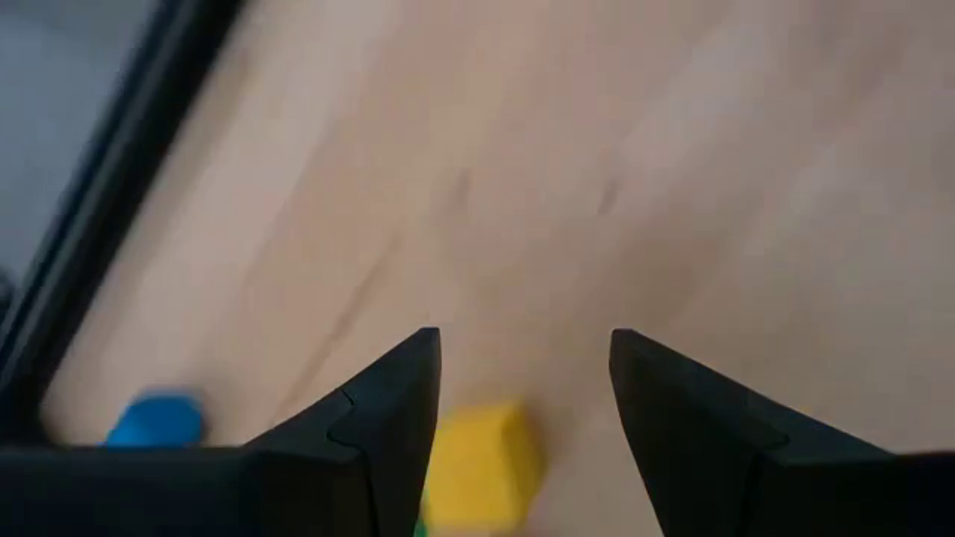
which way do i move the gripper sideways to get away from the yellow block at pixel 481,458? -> right
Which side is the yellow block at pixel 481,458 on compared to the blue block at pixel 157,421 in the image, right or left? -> right
